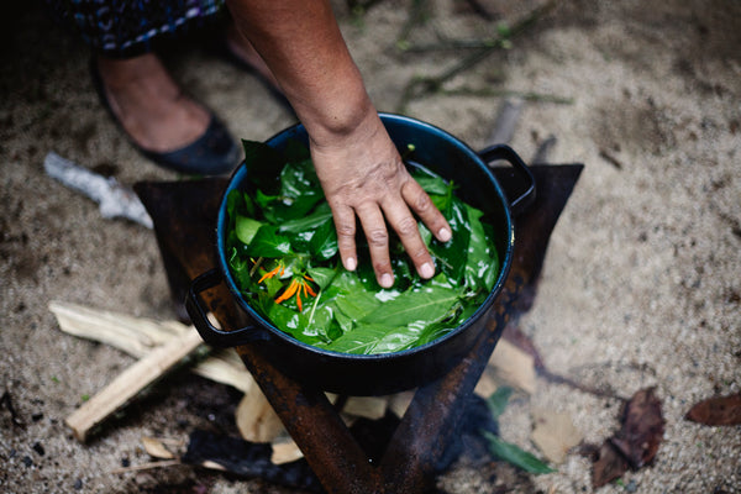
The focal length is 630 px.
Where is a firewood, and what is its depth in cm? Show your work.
Pixel: (146, 339)
Edge pixels: (50, 306), (252, 380)
Size in pixels = sqrt((252 - 50)^2 + (380 - 306)^2) = 215 px
Actual size: about 27.0 cm
Distance = focal length * actual size / size in pixels = 630 * 27.0 / 215 = 79.1 cm
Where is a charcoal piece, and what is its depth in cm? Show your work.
Pixel: (248, 461)
Edge pixels: (189, 442), (319, 483)
Size in pixels = sqrt((319 - 189)^2 + (483 - 442)^2) = 136 px
Actual size: about 15.5 cm
Distance = focal length * actual size / size in pixels = 630 * 15.5 / 136 = 71.8 cm
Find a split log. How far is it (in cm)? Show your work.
Pixel: (131, 383)
Edge pixels: (72, 429), (196, 332)
Size in pixels = sqrt((196 - 72)^2 + (429 - 332)^2) = 157 px
Actual size: about 18.2 cm
Distance = focal length * actual size / size in pixels = 630 * 18.2 / 157 = 73.0 cm
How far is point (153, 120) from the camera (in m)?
0.97
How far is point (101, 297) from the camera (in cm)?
85.8
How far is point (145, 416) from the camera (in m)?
0.76
